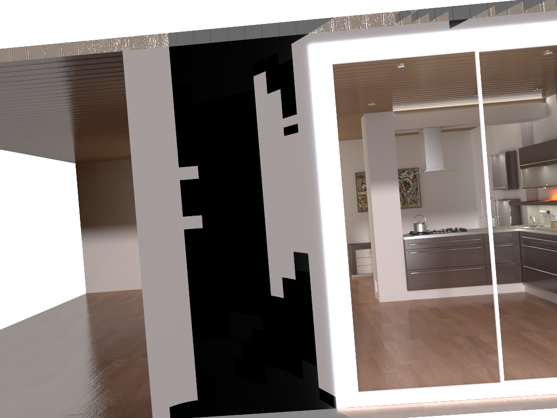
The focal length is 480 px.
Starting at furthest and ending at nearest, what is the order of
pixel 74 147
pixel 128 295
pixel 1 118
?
pixel 128 295
pixel 74 147
pixel 1 118

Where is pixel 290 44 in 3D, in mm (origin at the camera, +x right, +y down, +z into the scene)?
(88, -1181, 3461)

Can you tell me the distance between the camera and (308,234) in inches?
137

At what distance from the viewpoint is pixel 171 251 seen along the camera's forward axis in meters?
3.51

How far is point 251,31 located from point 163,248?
169 cm

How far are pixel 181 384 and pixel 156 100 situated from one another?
6.79 feet

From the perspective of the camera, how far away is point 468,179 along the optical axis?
383 inches

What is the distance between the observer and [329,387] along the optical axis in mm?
3475

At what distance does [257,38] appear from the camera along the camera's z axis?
347 centimetres

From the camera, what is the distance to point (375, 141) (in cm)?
687

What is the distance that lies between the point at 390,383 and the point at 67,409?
102 inches

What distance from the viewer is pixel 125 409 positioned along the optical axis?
3.77 meters

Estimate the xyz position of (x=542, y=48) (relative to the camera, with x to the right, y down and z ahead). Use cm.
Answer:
(235, -143, 430)

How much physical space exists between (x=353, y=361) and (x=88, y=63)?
301 centimetres

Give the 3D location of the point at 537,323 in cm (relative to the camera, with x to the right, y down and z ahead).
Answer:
(279, 123, 520)

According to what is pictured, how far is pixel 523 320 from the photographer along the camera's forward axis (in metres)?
5.35

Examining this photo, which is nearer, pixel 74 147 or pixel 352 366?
pixel 352 366

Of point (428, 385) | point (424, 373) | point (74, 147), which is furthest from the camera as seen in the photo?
point (74, 147)

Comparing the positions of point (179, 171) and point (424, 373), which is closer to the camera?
point (179, 171)

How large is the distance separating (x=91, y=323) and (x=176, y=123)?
465 cm

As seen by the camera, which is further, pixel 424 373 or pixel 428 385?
pixel 424 373

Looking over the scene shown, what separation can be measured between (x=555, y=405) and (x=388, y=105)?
409cm

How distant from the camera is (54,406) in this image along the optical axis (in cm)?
395
